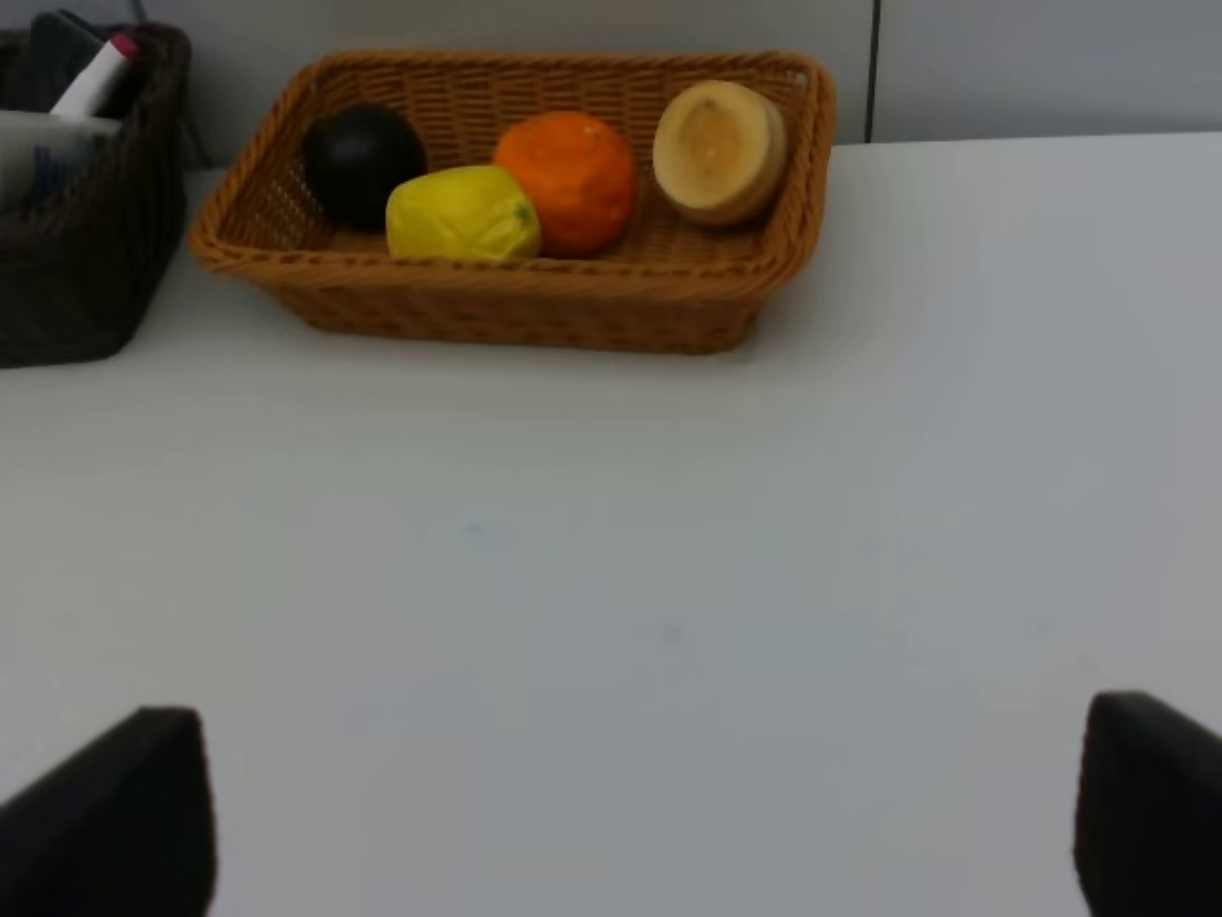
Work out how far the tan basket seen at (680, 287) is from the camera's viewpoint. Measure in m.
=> Approximately 0.496 m.
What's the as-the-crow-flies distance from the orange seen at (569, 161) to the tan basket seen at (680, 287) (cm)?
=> It comes to 11.3 cm.
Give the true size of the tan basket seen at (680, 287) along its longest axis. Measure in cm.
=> Roughly 29.8 cm.
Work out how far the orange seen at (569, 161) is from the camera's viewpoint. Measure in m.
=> Around 0.566 m.
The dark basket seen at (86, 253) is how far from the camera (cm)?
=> The depth is 55.2 cm.
